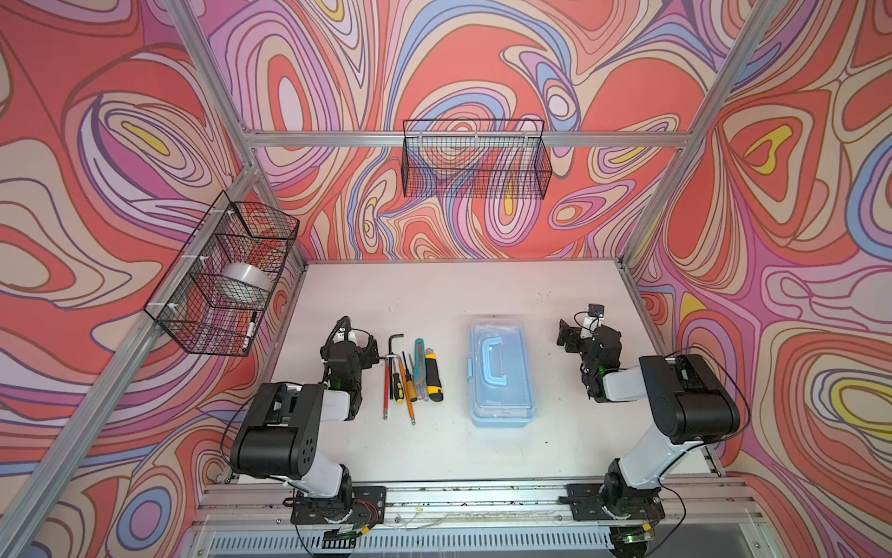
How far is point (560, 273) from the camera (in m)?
1.28
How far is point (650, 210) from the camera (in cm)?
110.4
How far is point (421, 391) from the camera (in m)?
0.91
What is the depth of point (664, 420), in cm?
51.1
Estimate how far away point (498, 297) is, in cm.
113.5
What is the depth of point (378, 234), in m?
1.19
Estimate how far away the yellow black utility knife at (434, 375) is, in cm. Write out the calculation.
Physical span ≈ 14.9 cm
Edge pixels: (434, 349), (434, 401)
Span in pixels = 401 - 349 = 52 px
Focal length ≈ 340 px
Depth = focal length * physical span / span in pixels = 340 * 14.9 / 52 = 97.4 cm
